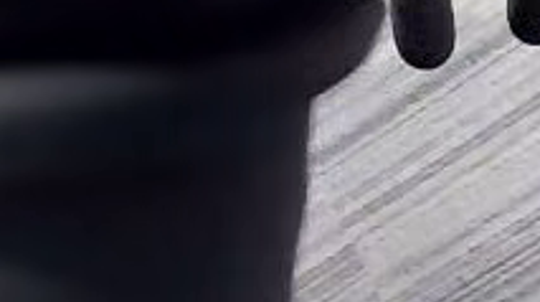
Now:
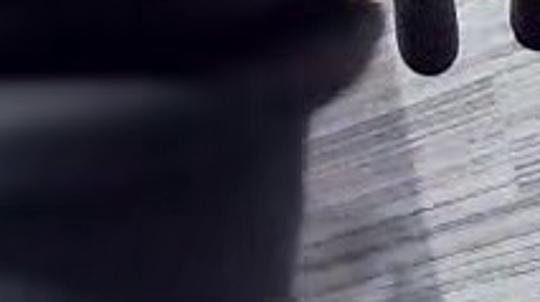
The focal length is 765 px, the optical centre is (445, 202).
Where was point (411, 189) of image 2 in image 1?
out of view
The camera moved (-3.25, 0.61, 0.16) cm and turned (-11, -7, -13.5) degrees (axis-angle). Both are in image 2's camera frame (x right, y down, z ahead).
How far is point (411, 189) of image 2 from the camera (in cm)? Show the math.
In image 1: out of view, so can't triangulate
Depth ≈ 73.4 cm
